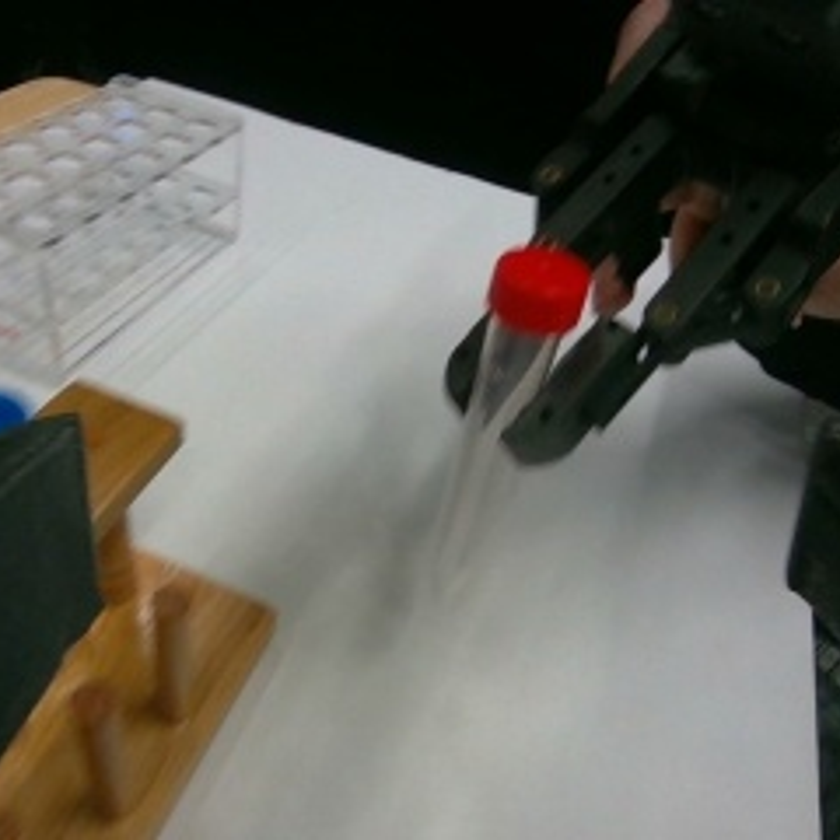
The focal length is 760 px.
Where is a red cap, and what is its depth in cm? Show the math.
Position in the image: (537, 288)
Endpoints: (491, 281), (584, 297)
Size in pixels = √((584 - 491)² + (297 - 281)²) = 94 px
True size ≈ 2.0 cm
Depth = focal length · true size / size in pixels = 760 · 2.0 / 94 = 16.2 cm
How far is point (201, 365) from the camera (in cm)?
35.6
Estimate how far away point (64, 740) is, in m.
0.210
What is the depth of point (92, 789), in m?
0.186
